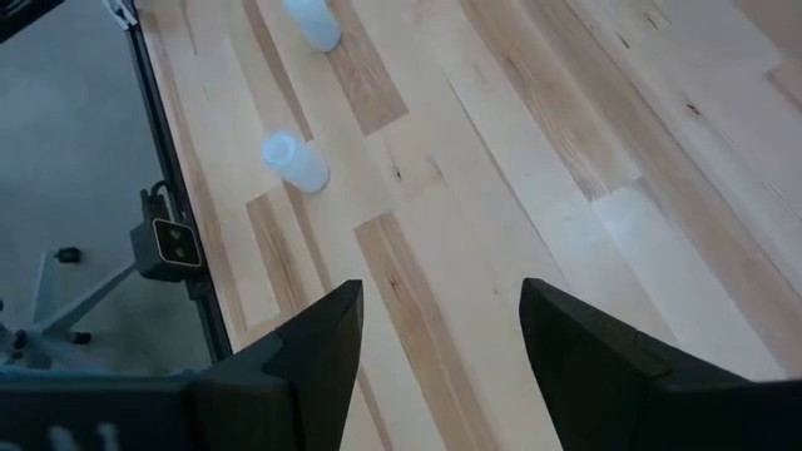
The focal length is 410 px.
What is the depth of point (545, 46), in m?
0.345
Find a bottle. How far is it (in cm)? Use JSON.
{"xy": [291, 157], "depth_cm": 31.4}
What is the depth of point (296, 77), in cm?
40.8
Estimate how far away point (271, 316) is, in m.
0.351
